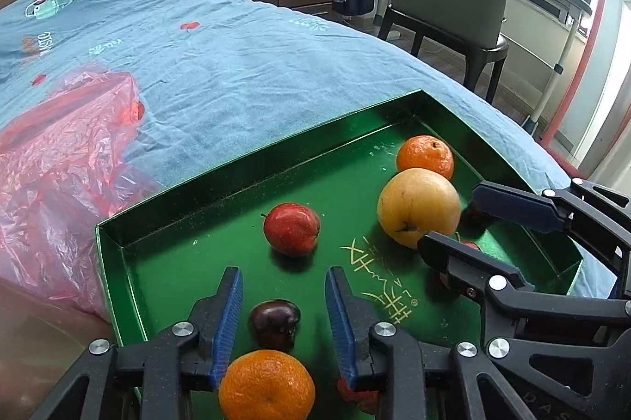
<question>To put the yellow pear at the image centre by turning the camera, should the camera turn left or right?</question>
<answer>right</answer>
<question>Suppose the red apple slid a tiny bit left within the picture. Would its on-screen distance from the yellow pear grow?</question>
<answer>yes</answer>
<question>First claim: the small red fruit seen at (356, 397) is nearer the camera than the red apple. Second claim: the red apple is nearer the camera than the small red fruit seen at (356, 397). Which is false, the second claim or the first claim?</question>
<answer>the second claim</answer>
